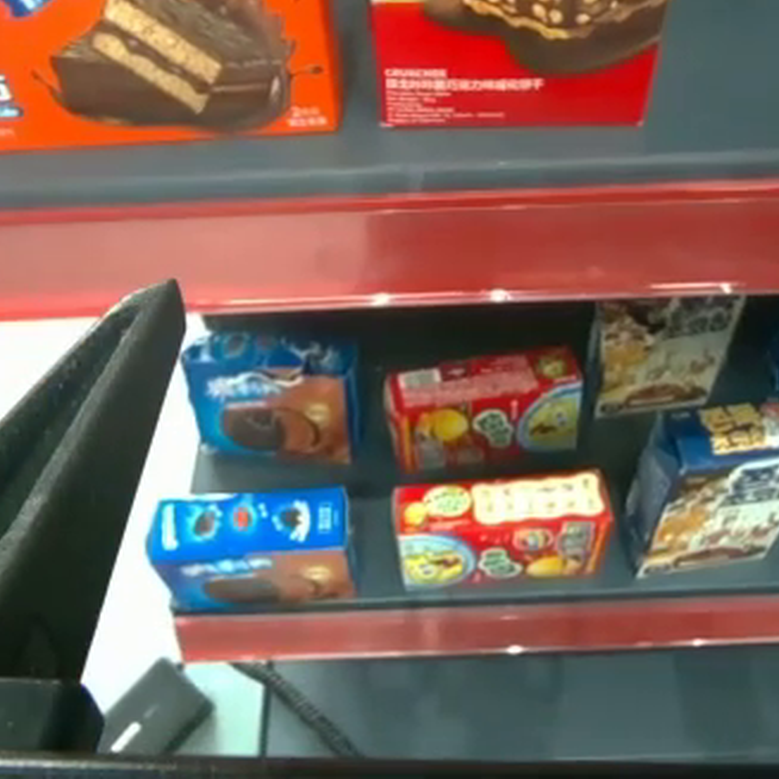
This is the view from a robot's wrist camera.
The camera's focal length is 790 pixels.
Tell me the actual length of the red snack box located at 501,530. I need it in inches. approx. 5.6 inches
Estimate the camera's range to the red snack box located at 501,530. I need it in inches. approx. 21.0 inches
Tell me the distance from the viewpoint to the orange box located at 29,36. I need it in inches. approx. 9.4 inches
